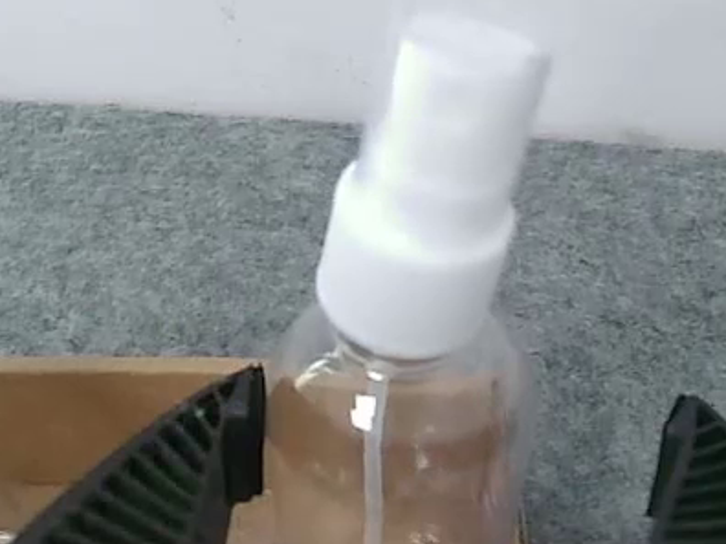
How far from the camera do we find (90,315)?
335 millimetres

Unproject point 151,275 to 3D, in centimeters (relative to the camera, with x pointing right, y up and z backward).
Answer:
(-8.9, -0.2, -34.4)

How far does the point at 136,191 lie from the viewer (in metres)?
0.377

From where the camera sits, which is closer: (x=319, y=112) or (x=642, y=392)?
(x=642, y=392)

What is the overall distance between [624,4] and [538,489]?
0.203 m

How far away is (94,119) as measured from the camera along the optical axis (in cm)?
40.5

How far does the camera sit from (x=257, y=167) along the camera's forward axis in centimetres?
37.9

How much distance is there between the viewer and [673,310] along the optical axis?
31.9 centimetres

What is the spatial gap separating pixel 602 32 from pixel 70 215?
249 millimetres

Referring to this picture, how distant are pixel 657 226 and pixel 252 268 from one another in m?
0.169

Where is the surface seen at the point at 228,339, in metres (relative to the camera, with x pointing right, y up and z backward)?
(-0.052, -0.026, -0.320)

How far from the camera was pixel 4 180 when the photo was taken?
387mm

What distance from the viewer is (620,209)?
354mm

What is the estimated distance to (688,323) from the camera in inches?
12.41

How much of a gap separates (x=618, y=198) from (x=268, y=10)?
0.180 m

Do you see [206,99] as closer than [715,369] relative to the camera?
No

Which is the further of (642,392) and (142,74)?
(142,74)
